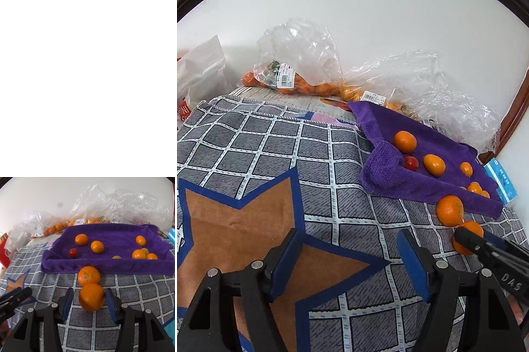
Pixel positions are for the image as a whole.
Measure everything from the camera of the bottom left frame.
Question: which is deeper pixel (145,246) or the bags seen at (114,204)
Tell me briefly.
Answer: The bags seen at (114,204) is further.

Question: How distant is pixel (129,217) from pixel (145,246)? Tell me briefly.
Answer: About 6.1 inches apart.

Question: What is the Euclidean distance between the purple towel seen at (114,237) and pixel (94,267)? Tell me briefly.
Answer: About 6.3 inches apart.

Question: How far is the purple towel seen at (114,237) from where the picture was taken? Tell me briefly.
Answer: Roughly 10.1 inches from the viewpoint.

Question: Compute the norm of the vector from the bags seen at (114,204) to the checked cloth seen at (141,284). Tell me briefly.
Answer: Best guess: 13.3 inches.

Question: what depth is the checked cloth seen at (141,284) at
Tell me briefly.
Answer: 5.4 inches or so.

Question: Compare the depth of pixel (129,217) and pixel (60,263); which is closer to the camera? Tell me briefly.
Answer: Going with pixel (60,263).

